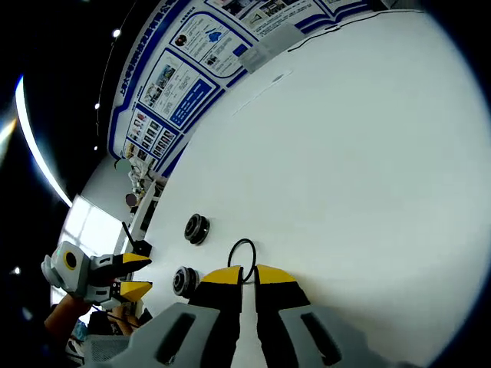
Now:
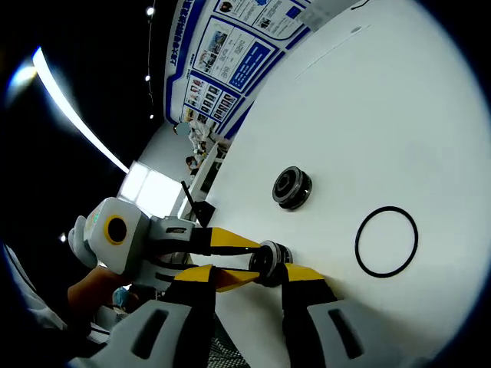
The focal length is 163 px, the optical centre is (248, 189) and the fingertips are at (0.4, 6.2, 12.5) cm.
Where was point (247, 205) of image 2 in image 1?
[173, 242]
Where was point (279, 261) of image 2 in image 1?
[187, 278]
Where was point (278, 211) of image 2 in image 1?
[188, 246]
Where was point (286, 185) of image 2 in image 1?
[191, 227]
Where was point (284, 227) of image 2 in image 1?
[192, 257]
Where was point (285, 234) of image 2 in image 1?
[193, 261]
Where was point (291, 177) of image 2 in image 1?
[194, 221]
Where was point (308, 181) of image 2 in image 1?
[207, 223]
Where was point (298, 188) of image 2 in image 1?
[198, 228]
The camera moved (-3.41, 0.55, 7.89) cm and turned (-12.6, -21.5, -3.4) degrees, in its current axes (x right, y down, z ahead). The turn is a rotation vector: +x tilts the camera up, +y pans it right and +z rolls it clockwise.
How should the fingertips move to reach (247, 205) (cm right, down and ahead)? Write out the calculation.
Same point in image 1: (173, 242)
Lens distortion: too large to triangulate
Estimated depth ~ 26.8 cm
Right of the camera = (x - centre x) * depth / focal length = (247 - 248) * 26.8 / 163 = -0.2 cm
Down from the camera = (y - centre y) * depth / focal length = (205 - 189) * 26.8 / 163 = 2.6 cm
From the fingertips = (right, down, depth) - fingertips = (-0.2, 2.6, 26.8) - (0.4, 6.2, 12.5) = (-0.6, -3.6, 14.3) cm
If I closed now, would that point be between the fingertips? no
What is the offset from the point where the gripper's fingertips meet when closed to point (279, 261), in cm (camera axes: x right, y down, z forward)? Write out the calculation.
Same point in image 1: (187, 278)
Lens distortion: too large to triangulate
Estimated depth ~ 12.2 cm
Right of the camera ~ 2.5 cm
Down from the camera ~ 5.9 cm
From the fingertips = (right, down, depth) - fingertips = (2.5, 5.9, 12.2) - (0.4, 6.2, 12.5) = (2.1, -0.3, -0.3) cm
If I closed now, would that point be between the fingertips? maybe
